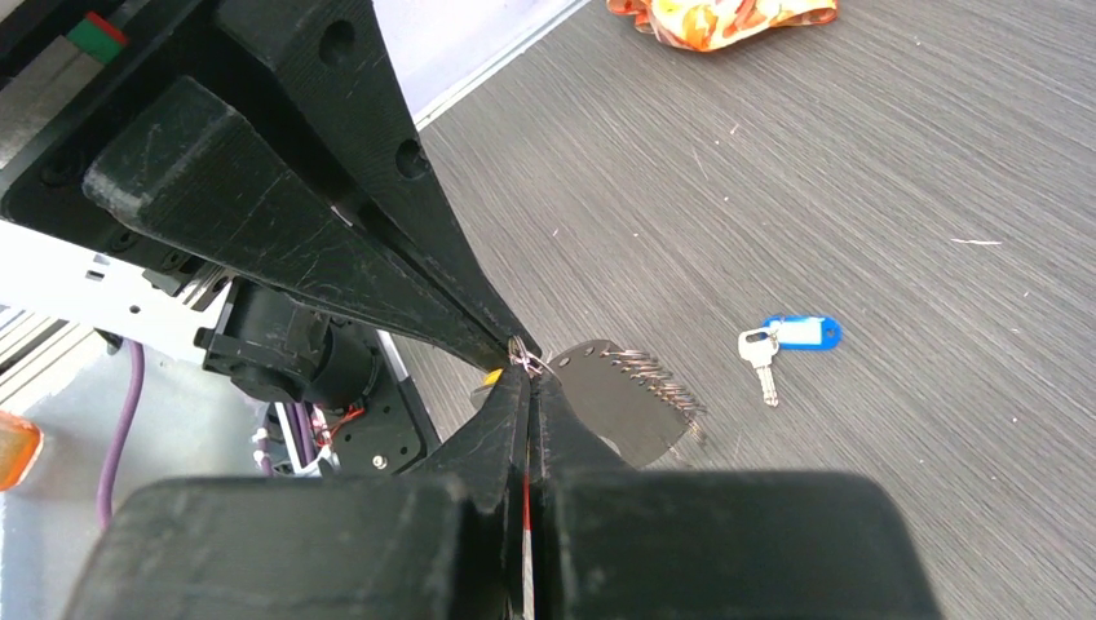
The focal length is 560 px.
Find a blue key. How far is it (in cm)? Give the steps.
Position in the image: (804, 332)
Edge pixels: (776, 333), (840, 333)
Size in pixels = 840 - 776 = 64 px
True size ≈ 3.9 cm
Depth = focal length × true size / size in pixels = 560 × 3.9 / 64 = 34.1 cm
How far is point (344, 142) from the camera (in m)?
0.103
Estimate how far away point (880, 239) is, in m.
0.373
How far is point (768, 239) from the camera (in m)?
0.402
